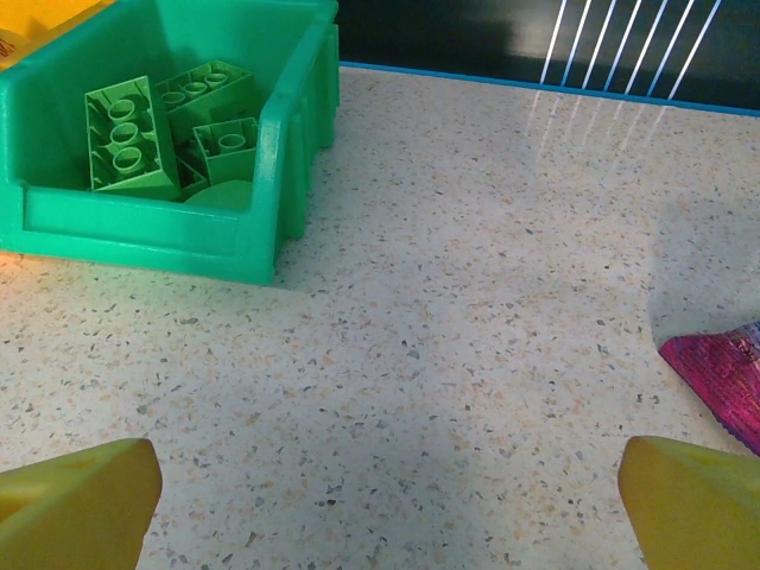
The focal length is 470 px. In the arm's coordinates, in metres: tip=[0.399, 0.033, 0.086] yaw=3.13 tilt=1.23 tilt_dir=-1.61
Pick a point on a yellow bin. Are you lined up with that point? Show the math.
Yellow bin: pixel (30, 23)
Going straight down, the gripper lands at: (375, 562)
Offset right in the picture ≈ -0.219 m
Offset up in the picture ≈ 0.282 m
Picture right, in the arm's axes = (cos(yaw), sin(yaw)) = (cos(3.13), sin(3.13)) = (-1.000, 0.012)
Picture up, in the arm's axes = (-sin(yaw), cos(yaw)) = (-0.012, -1.000)
Move = offset right × picture right + offset up × picture up = -0.219 × (-1.000, 0.012) + 0.282 × (-0.012, -1.000) = (0.216, -0.285) m
Goal = tip + move = (0.399, 0.033) + (0.216, -0.285) = (0.615, -0.252) m
Distance to move = √(0.216² + (-0.285)²) = 0.358 m
Lined up (within 0.02 m)? 0.358 ≥ 0.02, so no
